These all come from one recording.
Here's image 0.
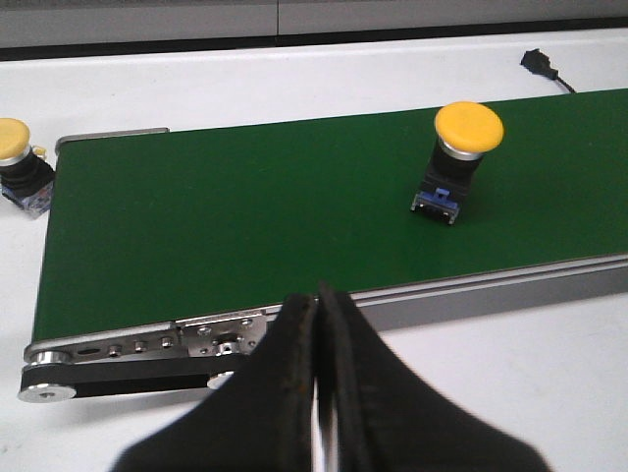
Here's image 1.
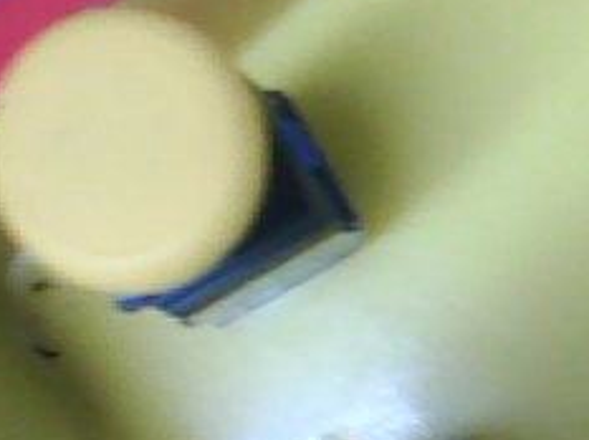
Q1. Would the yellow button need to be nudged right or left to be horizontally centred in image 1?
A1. right

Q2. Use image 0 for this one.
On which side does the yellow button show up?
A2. right

